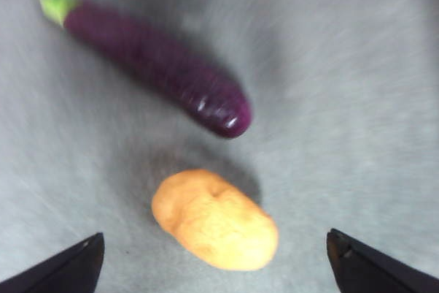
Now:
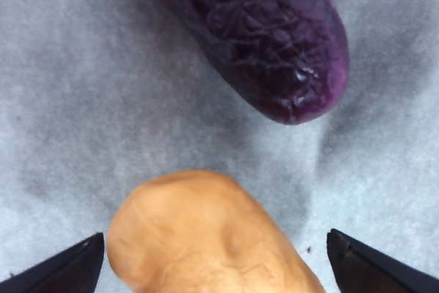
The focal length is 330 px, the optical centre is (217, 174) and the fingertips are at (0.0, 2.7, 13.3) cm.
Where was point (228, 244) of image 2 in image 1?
[211, 191]
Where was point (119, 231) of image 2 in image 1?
[158, 197]
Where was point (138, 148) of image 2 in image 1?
[158, 169]
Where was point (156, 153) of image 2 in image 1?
[168, 170]
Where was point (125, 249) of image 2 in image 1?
[162, 205]
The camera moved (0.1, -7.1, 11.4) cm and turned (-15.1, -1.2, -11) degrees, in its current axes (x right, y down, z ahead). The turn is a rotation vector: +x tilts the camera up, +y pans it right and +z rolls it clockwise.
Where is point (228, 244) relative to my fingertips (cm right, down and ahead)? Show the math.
Match in image 1: (211, 191)
Lens distortion: small
Without the rotation = (211, 191) rotated by (15.1, 1.2, 11) degrees = (223, 103)
Parallax in y = 103 − 244 = -141 px
Pixels from centre = 103 − 174 = -71 px
Depth = (focal length × move down − pixels from centre × move ahead) ÷ parallax = (330 × (-7.1) − (-71) × 11.4) ÷ (-141) = (-2343 − (-809.4)) ÷ (-141) = -1533.6 ÷ (-141) = 10.9 cm
Right of the camera = (x − centre x) × depth ÷ focal length = (228 − 217) × 10.9 ÷ 330 = 0.4 cm
Down from the camera = (y − centre y) × depth ÷ focal length = (244 − 174) × 10.9 ÷ 330 = 2.3 cm
From the fingertips = (right, down, depth) − fingertips = (0.4, 2.3, 10.9) − (0.0, 2.7, 13.3) = (0.4, -0.4, -2.4) cm
Between the fingers? maybe
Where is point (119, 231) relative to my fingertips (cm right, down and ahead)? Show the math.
Match in image 1: (158, 197)
Lens distortion: small
Without the rotation = (158, 197) rotated by (15.1, 1.2, 11) degrees = (169, 98)
Parallax in y = 98 − 231 = -133 px
Pixels from centre = 98 − 174 = -76 px
Depth = (focal length × move down − pixels from centre × move ahead) ÷ parallax = (330 × (-7.1) − (-76) × 11.4) ÷ (-133) = (-2343 − (-866.4)) ÷ (-133) = -1476.6 ÷ (-133) = 11.1 cm
Right of the camera = (x − centre x) × depth ÷ focal length = (119 − 217) × 11.1 ÷ 330 = -3.3 cm
Down from the camera = (y − centre y) × depth ÷ focal length = (231 − 174) × 11.1 ÷ 330 = 1.9 cm
From the fingertips = (right, down, depth) − fingertips = (-3.3, 1.9, 11.1) − (0.0, 2.7, 13.3) = (-3.3, -0.8, -2.2) cm
Between the fingers? maybe
